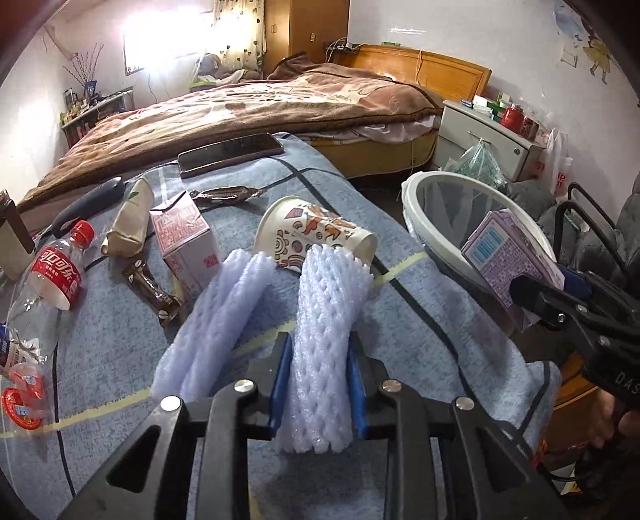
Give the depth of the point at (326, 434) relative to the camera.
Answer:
7.8cm
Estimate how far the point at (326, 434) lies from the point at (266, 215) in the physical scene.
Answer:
15.6cm
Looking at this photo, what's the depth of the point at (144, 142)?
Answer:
57.9cm
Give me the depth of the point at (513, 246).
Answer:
10.7cm
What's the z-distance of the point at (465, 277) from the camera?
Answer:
20.5cm
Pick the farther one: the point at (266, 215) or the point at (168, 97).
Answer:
the point at (168, 97)
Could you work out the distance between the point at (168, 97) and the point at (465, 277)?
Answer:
288.9cm
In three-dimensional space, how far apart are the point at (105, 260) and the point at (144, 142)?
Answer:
67.5cm
